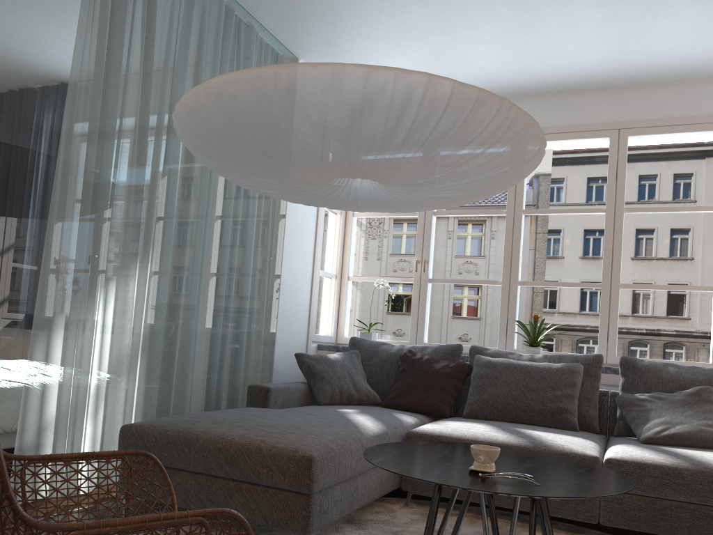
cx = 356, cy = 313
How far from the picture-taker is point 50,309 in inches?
101

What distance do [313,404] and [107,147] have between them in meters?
1.98

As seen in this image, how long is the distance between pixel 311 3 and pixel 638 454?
301 cm

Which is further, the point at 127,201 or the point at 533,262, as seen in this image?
the point at 533,262

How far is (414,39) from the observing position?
3.91 metres

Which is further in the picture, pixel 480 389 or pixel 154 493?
pixel 480 389

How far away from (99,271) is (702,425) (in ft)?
9.94

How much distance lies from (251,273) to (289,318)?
22.6 inches

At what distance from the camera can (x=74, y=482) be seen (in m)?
2.72

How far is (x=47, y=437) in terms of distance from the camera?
258 centimetres

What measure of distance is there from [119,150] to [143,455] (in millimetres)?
1586

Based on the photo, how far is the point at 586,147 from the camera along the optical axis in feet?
90.7

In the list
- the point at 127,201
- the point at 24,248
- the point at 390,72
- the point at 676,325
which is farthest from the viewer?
the point at 676,325

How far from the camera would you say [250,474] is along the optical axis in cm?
240

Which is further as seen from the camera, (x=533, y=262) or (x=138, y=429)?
(x=533, y=262)

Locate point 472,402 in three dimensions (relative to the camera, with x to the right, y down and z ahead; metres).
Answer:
(0.70, 0.53, 3.70)

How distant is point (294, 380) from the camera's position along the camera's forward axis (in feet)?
14.7

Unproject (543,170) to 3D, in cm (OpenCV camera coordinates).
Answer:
(1770, -1358, 5828)

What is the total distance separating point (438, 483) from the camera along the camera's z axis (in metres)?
1.66

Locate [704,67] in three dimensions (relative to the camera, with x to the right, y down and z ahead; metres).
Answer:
(2.25, -1.60, 3.99)

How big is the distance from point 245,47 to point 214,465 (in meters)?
2.56

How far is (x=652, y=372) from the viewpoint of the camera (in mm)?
3547

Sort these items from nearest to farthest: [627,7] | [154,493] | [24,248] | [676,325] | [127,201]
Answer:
[24,248] < [154,493] < [127,201] < [627,7] < [676,325]
